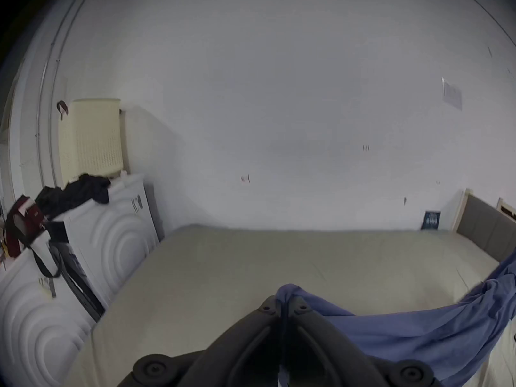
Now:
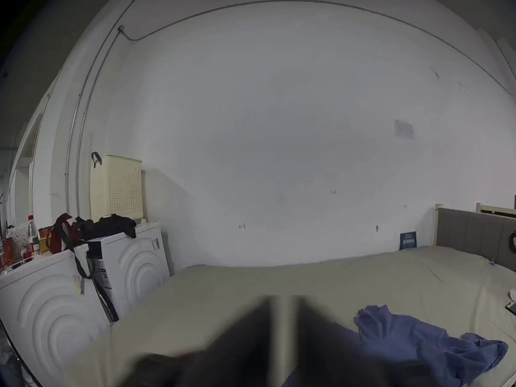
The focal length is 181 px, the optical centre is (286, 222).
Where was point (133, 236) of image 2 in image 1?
[105, 201]
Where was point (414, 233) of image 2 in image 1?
[438, 214]
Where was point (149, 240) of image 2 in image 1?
[128, 200]
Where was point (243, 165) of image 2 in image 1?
[253, 100]
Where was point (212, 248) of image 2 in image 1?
[207, 204]
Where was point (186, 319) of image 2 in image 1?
[176, 320]
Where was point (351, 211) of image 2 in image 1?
[382, 176]
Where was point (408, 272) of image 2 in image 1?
[435, 266]
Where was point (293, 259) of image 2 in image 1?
[305, 223]
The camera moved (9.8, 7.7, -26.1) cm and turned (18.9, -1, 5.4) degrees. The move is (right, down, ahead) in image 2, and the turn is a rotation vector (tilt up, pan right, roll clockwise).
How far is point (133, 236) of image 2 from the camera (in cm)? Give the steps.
Same point in image 1: (105, 201)
Lens distortion: too large to triangulate
Estimated depth ≈ 77.6 cm
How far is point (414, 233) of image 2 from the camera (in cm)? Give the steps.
Same point in image 1: (438, 214)
Lens distortion: too large to triangulate
Estimated depth ≈ 127.4 cm
